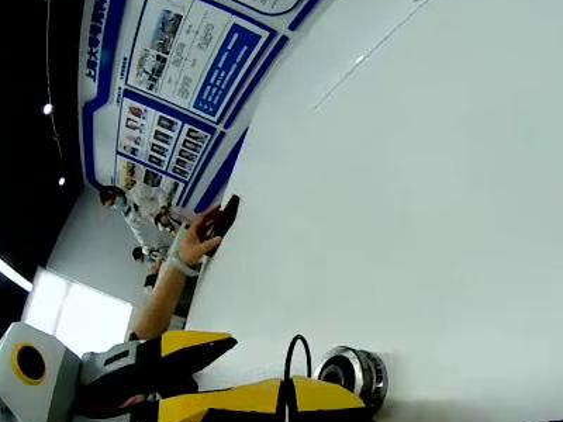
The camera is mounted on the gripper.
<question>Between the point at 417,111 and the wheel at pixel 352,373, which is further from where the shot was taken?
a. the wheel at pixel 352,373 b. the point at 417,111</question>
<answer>b</answer>
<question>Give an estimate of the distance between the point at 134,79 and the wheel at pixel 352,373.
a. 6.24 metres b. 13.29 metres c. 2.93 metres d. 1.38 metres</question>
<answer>c</answer>
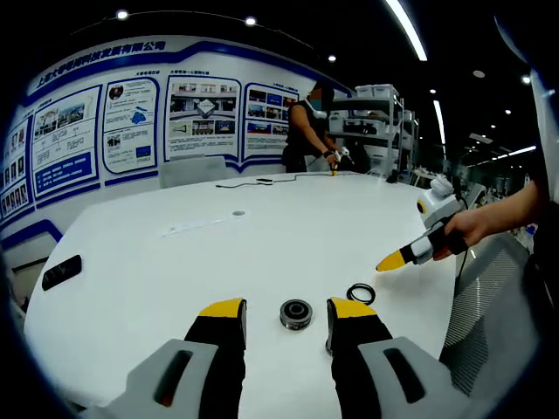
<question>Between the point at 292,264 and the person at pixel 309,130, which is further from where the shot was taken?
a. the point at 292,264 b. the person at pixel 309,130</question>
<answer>b</answer>
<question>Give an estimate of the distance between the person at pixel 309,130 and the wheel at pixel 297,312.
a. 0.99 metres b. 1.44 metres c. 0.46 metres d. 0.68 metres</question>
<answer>b</answer>
